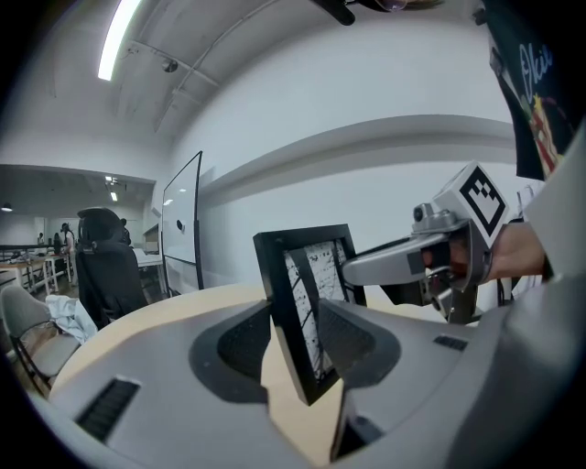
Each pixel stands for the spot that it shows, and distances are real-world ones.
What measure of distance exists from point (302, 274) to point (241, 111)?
1.42m

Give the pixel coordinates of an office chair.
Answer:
[106, 267]

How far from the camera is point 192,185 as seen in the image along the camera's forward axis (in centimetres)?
96.0

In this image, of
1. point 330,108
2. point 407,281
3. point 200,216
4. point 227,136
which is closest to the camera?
point 407,281

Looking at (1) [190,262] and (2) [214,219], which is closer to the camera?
(1) [190,262]

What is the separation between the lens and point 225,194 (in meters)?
1.21

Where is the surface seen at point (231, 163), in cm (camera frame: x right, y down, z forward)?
(-46.4, -52.4, 91.6)

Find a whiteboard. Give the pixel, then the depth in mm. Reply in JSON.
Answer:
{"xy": [182, 225], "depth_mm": 1044}

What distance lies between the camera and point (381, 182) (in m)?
0.58

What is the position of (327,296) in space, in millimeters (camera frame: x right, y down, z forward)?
(31, 58, 118)

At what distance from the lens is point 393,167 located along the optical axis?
21.54 inches

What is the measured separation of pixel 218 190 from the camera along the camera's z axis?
127.3 cm

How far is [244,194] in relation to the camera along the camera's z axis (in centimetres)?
107.3

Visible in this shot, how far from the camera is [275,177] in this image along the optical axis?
90.9cm

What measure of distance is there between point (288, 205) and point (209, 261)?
46.16 inches

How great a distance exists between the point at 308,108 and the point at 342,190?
50.9cm

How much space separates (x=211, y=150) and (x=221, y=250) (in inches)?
39.10

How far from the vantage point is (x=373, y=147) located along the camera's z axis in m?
0.59

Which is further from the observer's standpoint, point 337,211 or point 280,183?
point 280,183
